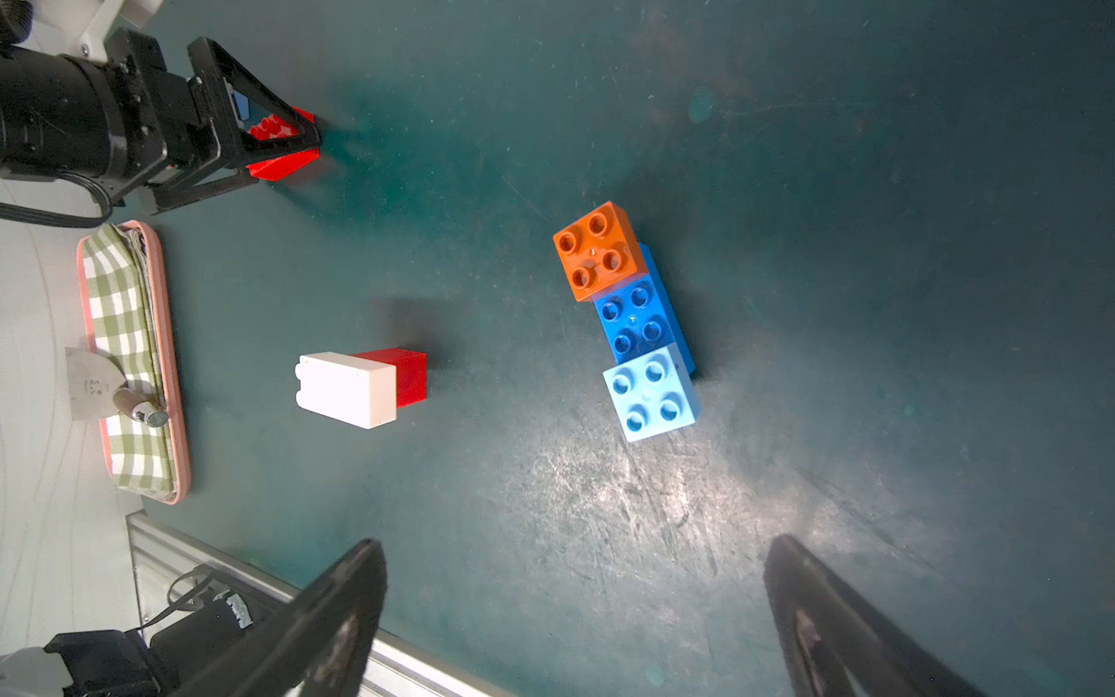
1. If you index the photo as a matrix with rows counted from the top, does the blue brick located at <648, 383> sit in an earlier row than the orange brick located at <598, 248>?
no
2. After turning the picture upside down, would the blue brick located at <648, 383> end up nearer the bottom edge than the orange brick located at <598, 248>?
no
